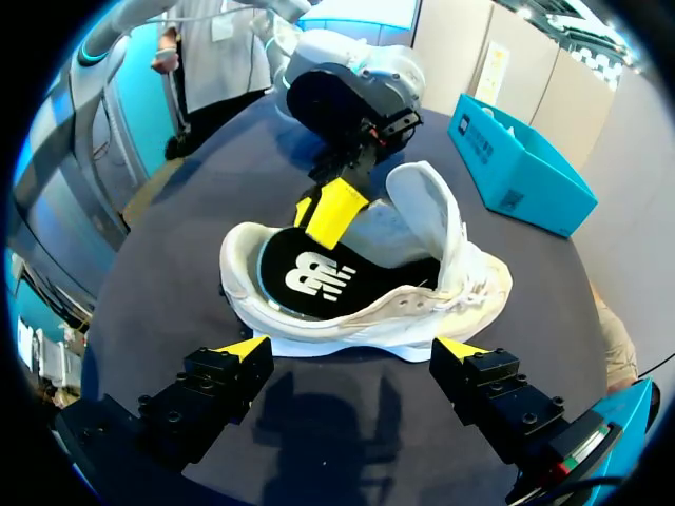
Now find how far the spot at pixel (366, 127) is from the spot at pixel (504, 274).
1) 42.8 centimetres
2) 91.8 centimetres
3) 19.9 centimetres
3
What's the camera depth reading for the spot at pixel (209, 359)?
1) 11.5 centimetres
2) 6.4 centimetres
2
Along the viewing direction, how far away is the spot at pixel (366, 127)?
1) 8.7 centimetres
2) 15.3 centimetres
2
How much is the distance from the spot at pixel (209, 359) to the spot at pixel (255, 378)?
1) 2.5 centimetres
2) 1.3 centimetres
1
